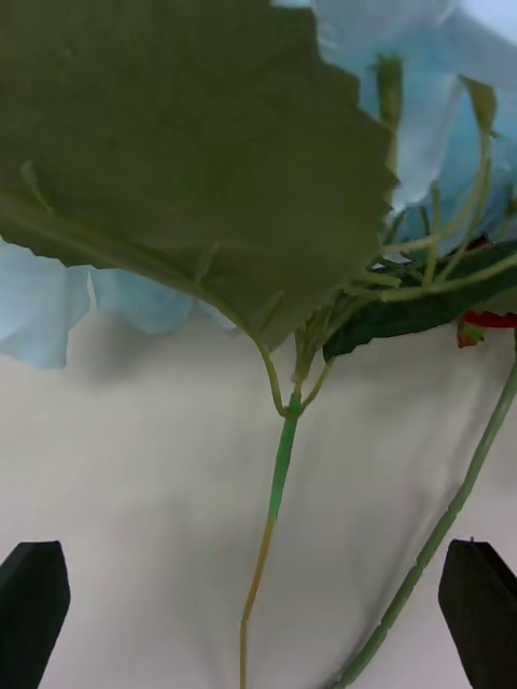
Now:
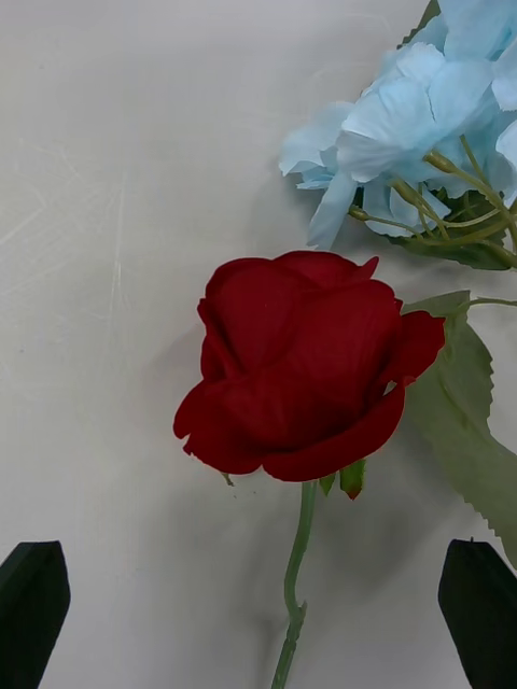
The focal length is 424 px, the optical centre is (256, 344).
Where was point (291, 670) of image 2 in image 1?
[430, 547]
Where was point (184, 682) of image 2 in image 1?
[344, 534]
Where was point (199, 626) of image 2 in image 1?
[369, 487]
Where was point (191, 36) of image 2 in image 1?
out of view
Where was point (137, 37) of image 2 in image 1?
out of view
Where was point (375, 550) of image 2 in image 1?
out of view
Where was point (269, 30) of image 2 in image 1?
out of view
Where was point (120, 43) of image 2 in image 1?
out of view
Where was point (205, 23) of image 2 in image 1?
out of view
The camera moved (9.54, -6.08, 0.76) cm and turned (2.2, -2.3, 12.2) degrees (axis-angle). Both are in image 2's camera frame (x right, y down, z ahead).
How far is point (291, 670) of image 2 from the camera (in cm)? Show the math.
Same point in image 1: (430, 547)
Lens distortion: too large to triangulate
Estimated depth ≈ 18.6 cm
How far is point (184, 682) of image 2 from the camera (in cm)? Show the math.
Same point in image 1: (344, 534)
Lens distortion: too large to triangulate
Estimated depth ≈ 17.6 cm
